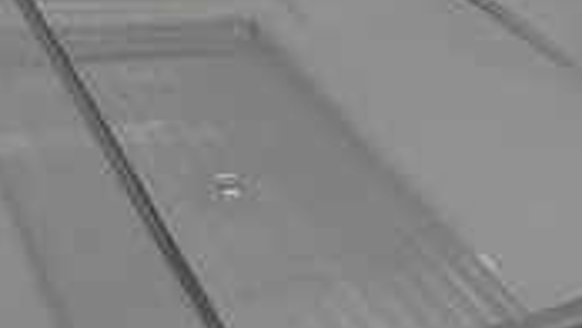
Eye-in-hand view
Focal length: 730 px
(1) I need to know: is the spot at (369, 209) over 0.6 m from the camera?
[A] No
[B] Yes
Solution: A
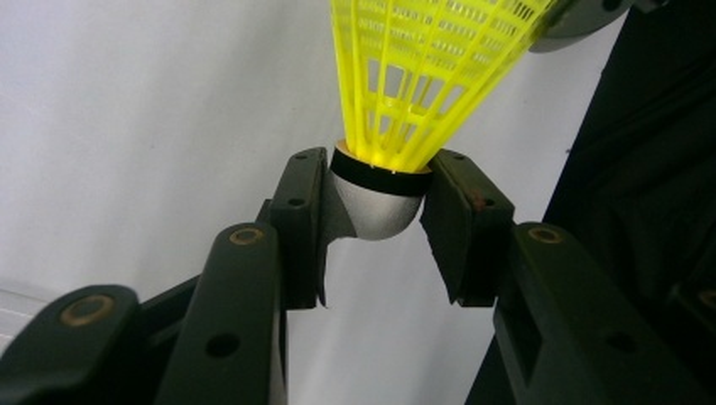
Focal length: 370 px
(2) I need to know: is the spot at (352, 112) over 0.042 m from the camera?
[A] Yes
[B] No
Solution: A
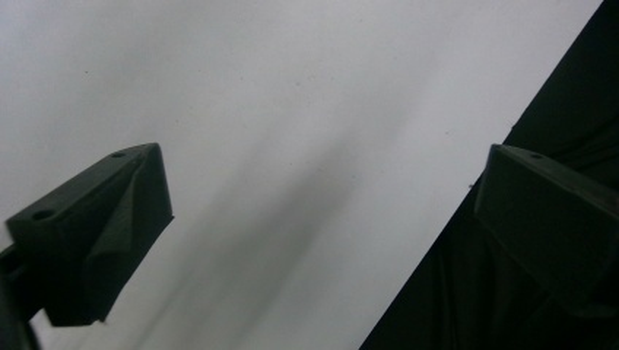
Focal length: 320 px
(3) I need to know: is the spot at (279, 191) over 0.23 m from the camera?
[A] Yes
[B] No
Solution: B
